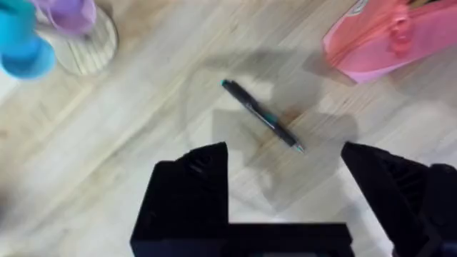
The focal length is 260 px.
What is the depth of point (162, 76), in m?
0.37
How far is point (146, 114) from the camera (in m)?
0.39
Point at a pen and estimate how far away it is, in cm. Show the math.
Location: (238, 93)
Endpoints: (224, 79), (304, 150)
Size in pixels = sqrt((304 - 224)^2 + (150 - 79)^2) = 107 px
Actual size ≈ 14.5 cm
Distance = focal length * actual size / size in pixels = 260 * 14.5 / 107 = 35.2 cm
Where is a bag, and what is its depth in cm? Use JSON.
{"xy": [388, 33], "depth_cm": 24.3}
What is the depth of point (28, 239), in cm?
44.6
